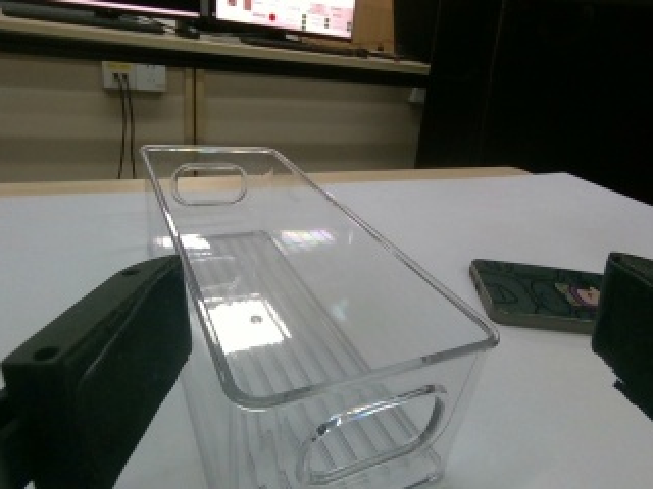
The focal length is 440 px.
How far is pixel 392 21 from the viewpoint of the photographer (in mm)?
2324

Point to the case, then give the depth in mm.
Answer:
(535, 292), 319 mm

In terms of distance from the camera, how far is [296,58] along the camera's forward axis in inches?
48.82

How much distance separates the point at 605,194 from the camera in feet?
2.07

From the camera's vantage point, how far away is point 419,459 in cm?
17.0

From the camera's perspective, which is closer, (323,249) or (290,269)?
(323,249)

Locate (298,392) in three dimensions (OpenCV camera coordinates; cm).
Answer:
(-0.8, 4.1, 12.4)

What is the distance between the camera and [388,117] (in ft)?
6.50

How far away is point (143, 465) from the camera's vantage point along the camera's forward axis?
0.18 meters

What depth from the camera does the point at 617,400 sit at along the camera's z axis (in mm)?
238

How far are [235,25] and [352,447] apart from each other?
6.113 ft

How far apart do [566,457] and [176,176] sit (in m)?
0.30

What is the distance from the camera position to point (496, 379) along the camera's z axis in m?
0.24

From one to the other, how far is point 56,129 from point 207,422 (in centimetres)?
142.1

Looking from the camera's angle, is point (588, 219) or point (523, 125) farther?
point (523, 125)

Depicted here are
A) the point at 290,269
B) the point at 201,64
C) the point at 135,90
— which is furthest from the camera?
the point at 135,90

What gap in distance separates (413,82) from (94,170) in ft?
3.50

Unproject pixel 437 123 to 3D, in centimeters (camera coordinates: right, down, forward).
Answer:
(40.1, -43.8, 157.1)
